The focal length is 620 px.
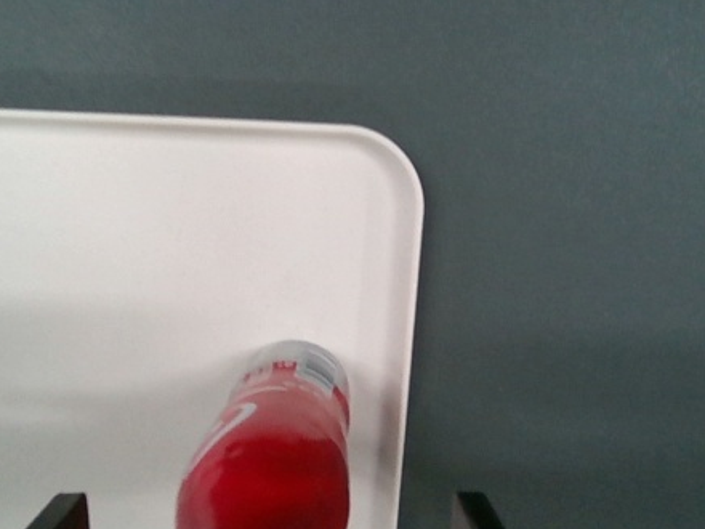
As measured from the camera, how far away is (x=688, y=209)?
0.949ft

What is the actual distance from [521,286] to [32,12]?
0.827 feet

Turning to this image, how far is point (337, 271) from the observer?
28.4 centimetres

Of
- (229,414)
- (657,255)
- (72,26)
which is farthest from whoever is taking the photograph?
(657,255)

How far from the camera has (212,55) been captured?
0.896 feet

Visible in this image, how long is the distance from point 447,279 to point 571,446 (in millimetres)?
101

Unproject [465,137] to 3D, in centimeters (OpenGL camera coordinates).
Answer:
(5.0, 5.6, -28.2)

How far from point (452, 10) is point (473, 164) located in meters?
0.067

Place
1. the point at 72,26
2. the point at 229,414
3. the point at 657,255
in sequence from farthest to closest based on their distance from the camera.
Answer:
the point at 657,255, the point at 72,26, the point at 229,414

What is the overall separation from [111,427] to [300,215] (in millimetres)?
138

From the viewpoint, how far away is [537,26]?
27.7cm

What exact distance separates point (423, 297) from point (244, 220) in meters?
0.090

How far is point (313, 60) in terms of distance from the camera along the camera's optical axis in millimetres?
275

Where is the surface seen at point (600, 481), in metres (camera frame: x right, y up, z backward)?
(0.119, -0.105, -0.303)

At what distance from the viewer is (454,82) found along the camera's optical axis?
0.279 meters

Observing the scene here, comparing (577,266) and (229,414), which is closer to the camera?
(229,414)

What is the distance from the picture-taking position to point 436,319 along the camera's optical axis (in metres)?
0.291

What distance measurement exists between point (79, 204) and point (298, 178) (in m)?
0.102

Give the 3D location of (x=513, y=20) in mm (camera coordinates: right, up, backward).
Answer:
(69, 105, -277)

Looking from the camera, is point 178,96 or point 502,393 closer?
point 178,96

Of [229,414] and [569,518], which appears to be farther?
[569,518]

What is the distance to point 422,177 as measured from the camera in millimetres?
283

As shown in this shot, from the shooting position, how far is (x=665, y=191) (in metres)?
0.288
